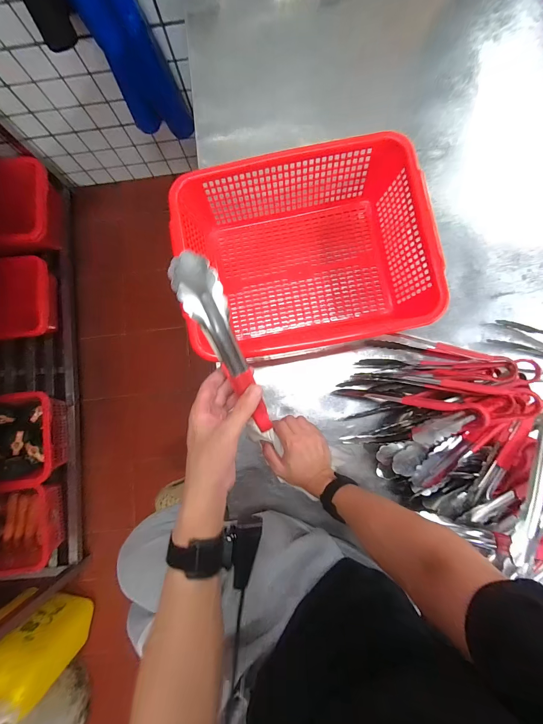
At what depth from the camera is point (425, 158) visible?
647mm

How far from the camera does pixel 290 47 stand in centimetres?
79.8

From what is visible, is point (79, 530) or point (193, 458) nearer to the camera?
point (193, 458)

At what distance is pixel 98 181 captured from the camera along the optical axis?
1.425m

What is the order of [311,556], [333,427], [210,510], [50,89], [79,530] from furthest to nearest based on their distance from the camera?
[79,530] → [50,89] → [333,427] → [311,556] → [210,510]

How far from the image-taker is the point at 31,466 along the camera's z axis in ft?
3.978

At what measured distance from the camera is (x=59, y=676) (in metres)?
1.101

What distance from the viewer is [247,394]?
339 mm

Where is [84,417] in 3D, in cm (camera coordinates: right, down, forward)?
(-84.7, 24.9, 133.7)

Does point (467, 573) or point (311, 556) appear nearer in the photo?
point (467, 573)

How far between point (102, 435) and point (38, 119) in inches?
51.14

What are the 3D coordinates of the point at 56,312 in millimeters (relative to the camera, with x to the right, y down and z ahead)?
(-957, -219, 1316)

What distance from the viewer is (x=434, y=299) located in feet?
1.601

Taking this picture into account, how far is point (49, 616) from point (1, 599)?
381 mm

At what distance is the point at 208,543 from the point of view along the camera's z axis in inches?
12.41

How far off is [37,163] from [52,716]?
2.095m

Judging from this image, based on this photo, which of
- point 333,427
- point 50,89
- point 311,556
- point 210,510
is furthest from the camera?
point 50,89

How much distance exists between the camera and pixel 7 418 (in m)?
1.237

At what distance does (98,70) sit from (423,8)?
101.5 cm

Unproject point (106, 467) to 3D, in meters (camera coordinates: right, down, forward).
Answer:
(-0.770, 0.493, 1.376)

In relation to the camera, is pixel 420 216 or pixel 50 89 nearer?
pixel 420 216

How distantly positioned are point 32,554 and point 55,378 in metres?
0.720

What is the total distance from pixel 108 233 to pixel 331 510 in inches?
65.26
